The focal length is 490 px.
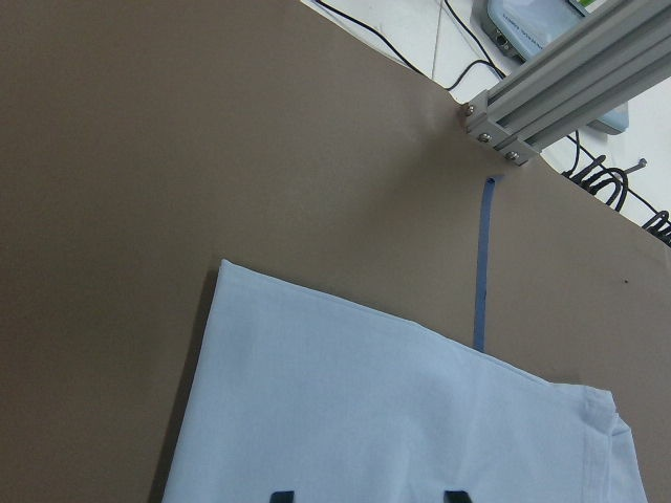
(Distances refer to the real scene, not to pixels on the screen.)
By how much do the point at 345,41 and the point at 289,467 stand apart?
295 mm

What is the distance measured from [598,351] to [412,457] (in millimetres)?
218

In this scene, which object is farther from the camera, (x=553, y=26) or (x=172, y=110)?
(x=553, y=26)

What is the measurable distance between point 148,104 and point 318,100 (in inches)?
4.51

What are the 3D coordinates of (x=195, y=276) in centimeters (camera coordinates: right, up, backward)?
(-7.1, -1.1, -24.8)

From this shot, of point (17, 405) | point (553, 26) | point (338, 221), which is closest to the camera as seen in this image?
point (17, 405)

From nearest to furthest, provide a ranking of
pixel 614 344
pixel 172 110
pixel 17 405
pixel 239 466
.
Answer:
pixel 17 405 < pixel 239 466 < pixel 172 110 < pixel 614 344

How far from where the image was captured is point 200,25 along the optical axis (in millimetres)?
301

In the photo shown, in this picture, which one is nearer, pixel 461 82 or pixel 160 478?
pixel 160 478

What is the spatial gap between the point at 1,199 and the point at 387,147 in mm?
237

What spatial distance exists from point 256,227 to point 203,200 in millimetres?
32

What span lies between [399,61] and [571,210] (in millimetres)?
260

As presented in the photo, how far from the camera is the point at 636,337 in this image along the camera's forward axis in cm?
44.3

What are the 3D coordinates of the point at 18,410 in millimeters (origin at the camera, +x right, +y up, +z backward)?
(-126, -62, -193)

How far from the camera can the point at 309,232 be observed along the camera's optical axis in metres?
0.29

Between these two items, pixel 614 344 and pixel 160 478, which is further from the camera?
pixel 614 344

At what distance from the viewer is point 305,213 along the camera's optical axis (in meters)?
0.30

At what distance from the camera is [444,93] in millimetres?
403

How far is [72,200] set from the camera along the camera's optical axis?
229mm

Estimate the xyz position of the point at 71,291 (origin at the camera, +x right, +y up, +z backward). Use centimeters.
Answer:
(-11.7, -1.7, -21.7)

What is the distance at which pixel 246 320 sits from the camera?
0.833 ft

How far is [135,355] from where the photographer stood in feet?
0.73

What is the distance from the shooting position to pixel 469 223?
37.2 centimetres
